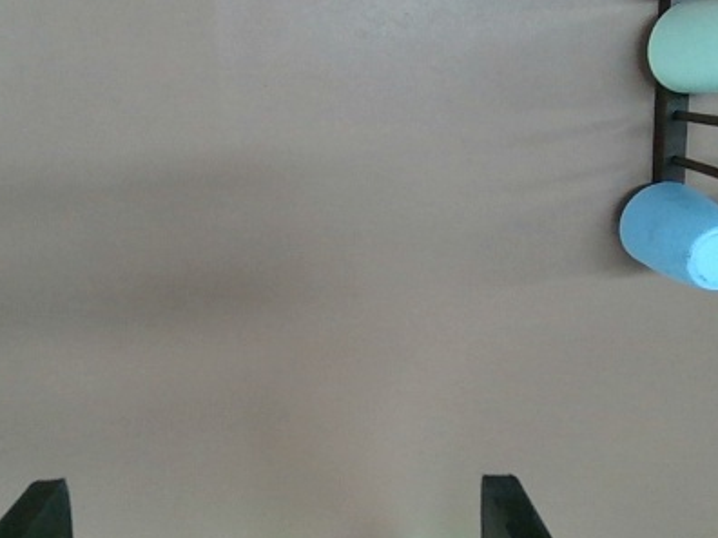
- point (x=673, y=91) compared to point (x=321, y=471), nearer: point (x=673, y=91)
- depth reading for point (x=700, y=113): 25.2 inches
- depth of point (x=698, y=375): 28.4 inches
- distance from point (x=118, y=270) to point (x=700, y=113): 21.9 inches
- point (x=118, y=270) camera range: 25.8 inches
- distance from camera to point (x=394, y=187): 25.4 inches
- sensor-to-point (x=635, y=325) distance: 27.6 inches
